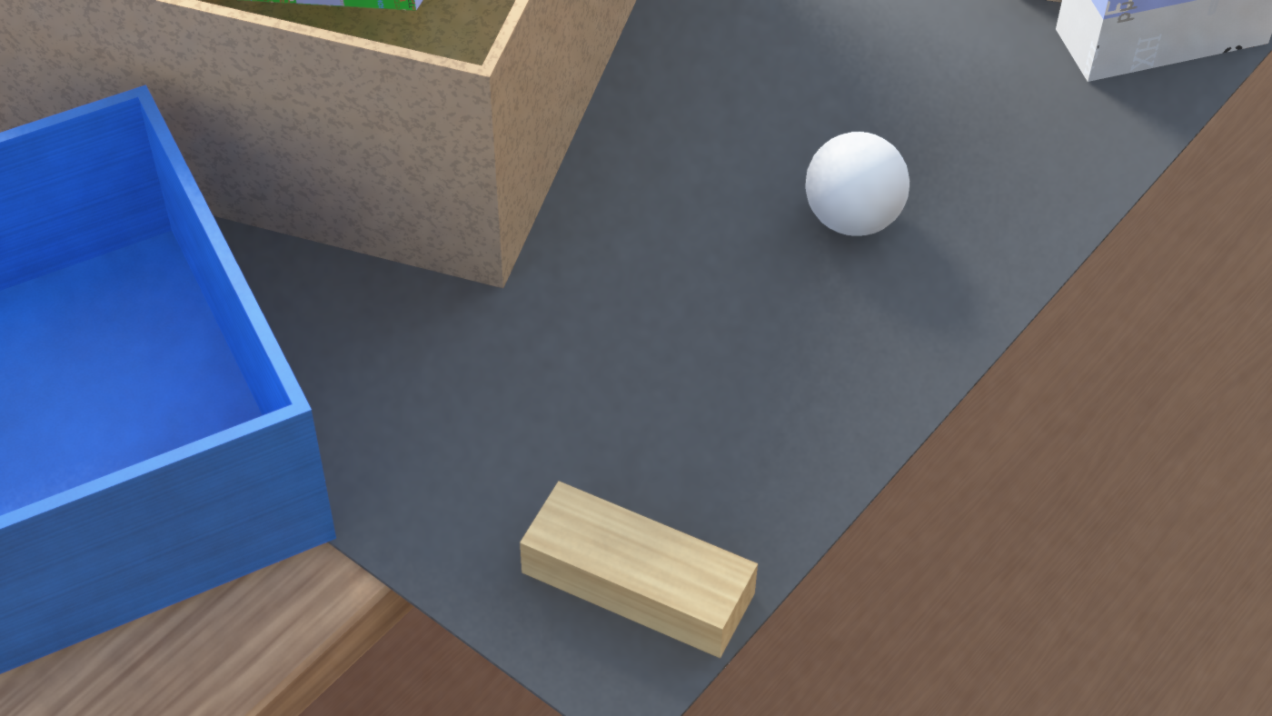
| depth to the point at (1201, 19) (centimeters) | 91.3 |
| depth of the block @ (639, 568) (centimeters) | 74.2 |
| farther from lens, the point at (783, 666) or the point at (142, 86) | point at (783, 666) |
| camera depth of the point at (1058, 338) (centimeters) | 164.3 |
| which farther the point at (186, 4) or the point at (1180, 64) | point at (1180, 64) |
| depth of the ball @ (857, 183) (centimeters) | 83.5 |
